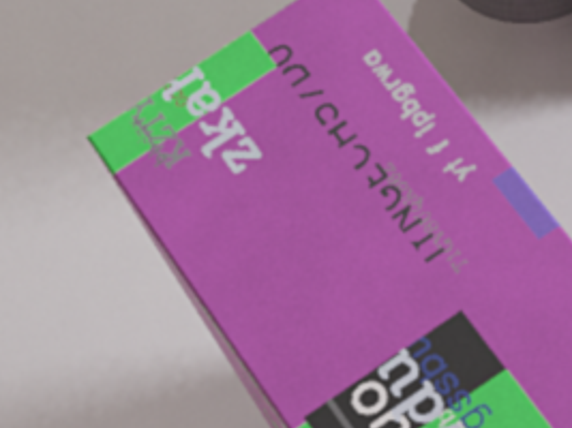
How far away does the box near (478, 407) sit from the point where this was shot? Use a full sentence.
By my estimate, the box near (478, 407) is 353 millimetres from the camera.

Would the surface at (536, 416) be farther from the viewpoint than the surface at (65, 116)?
no

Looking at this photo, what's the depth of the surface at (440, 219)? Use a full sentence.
The distance between the camera and the surface at (440, 219) comes out to 369 millimetres.

